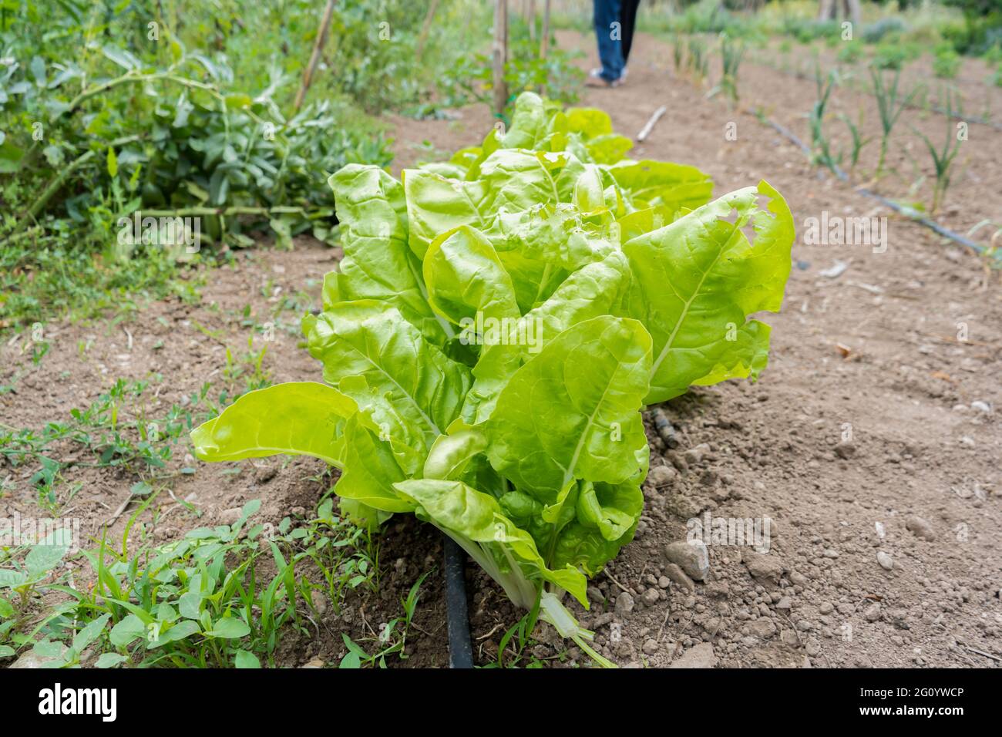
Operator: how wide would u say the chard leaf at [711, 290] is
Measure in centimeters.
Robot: 16.5 cm
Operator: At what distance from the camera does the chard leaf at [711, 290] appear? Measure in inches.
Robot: 37.7 in
